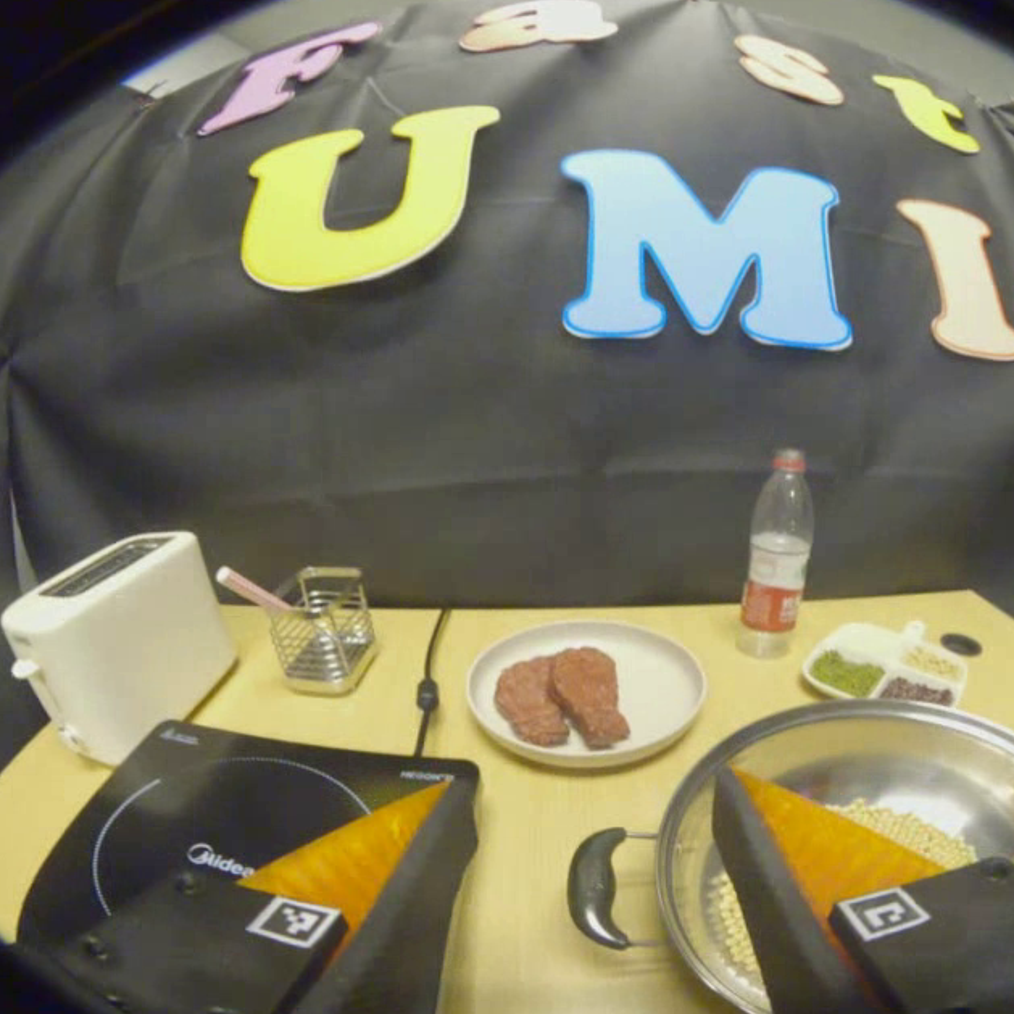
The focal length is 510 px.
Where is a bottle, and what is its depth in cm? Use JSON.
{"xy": [784, 518], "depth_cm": 46.6}
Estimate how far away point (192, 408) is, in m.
0.50
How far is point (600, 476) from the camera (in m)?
0.60
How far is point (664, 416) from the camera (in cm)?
57.6
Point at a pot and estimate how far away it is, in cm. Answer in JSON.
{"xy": [913, 755], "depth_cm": 31.0}
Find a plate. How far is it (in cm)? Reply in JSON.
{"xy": [663, 687], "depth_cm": 46.1}
